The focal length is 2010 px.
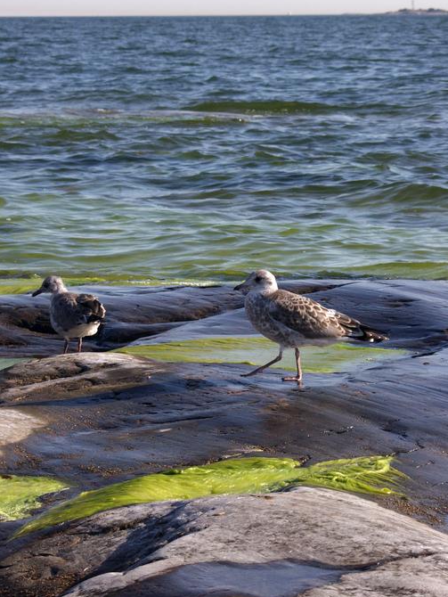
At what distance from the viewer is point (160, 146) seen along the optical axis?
174ft

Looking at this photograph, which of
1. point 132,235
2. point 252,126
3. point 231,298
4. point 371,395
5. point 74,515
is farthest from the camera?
point 252,126

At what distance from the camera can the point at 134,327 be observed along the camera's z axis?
21.0 metres

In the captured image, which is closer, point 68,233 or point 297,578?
point 297,578

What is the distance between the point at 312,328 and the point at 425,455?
3547mm

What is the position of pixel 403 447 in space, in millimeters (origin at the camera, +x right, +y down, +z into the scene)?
(1177, 976, 13161)

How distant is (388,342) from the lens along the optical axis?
19.7 metres

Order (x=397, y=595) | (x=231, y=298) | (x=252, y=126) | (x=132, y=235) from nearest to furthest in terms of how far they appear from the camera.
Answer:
(x=397, y=595) → (x=231, y=298) → (x=132, y=235) → (x=252, y=126)

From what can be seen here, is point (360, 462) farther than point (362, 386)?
No

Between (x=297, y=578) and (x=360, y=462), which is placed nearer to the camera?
(x=297, y=578)

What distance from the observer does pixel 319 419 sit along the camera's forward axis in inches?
545

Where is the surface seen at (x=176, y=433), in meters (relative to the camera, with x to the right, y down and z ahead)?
(-0.31, 0.89, 13.25)

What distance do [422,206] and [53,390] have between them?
24587mm

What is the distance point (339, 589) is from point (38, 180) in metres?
36.2

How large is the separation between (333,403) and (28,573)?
5.31m

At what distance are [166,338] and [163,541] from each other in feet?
34.1

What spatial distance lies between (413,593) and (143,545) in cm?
156

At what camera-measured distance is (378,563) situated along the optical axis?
8.87 m

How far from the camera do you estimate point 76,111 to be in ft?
225

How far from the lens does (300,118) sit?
64.5 meters

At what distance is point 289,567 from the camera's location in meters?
8.76

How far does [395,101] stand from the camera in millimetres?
71018

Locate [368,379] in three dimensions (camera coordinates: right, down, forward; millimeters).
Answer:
(1159, 647, 16162)
